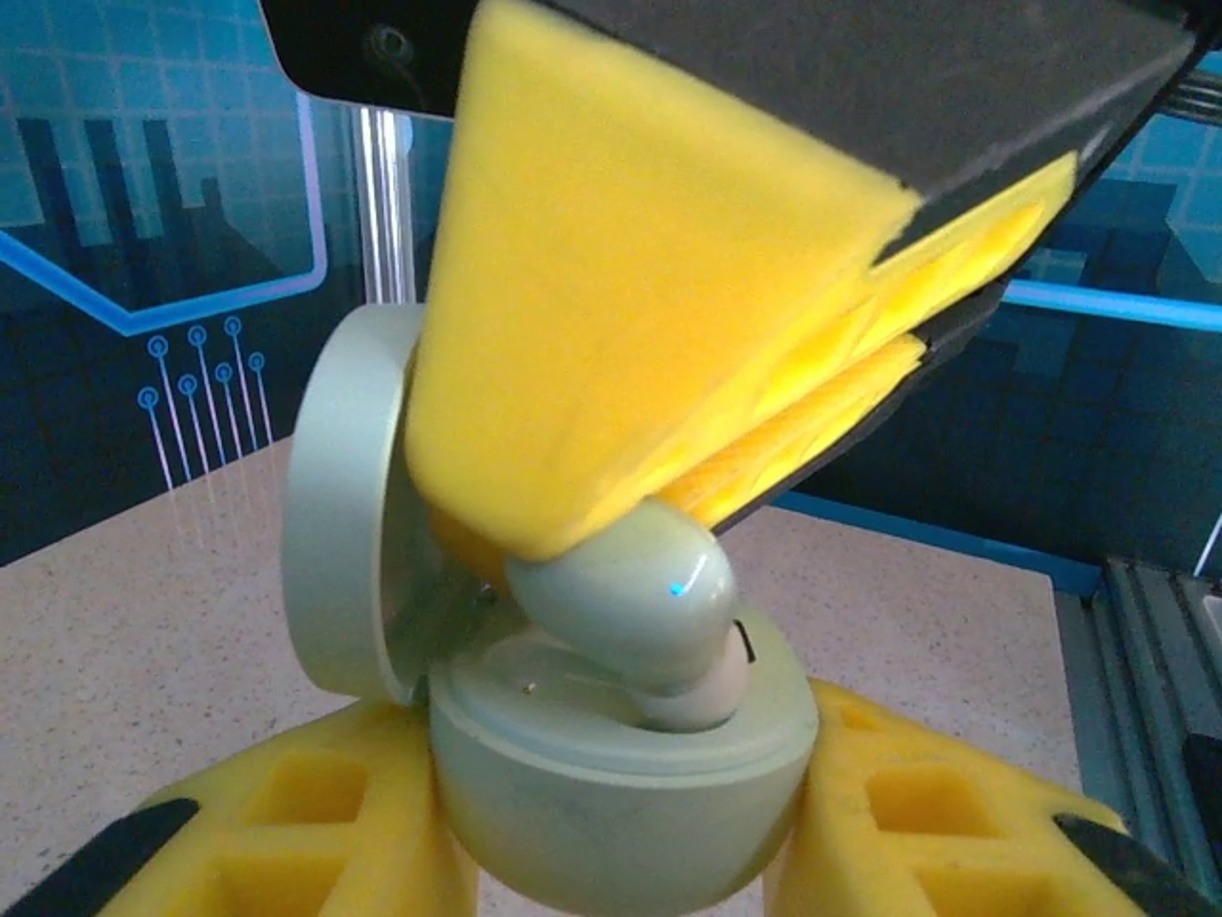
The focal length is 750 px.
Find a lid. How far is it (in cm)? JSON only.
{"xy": [379, 602], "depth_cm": 5.8}
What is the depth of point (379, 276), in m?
0.792
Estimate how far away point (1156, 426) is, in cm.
56.5
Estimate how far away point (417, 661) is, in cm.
7.0
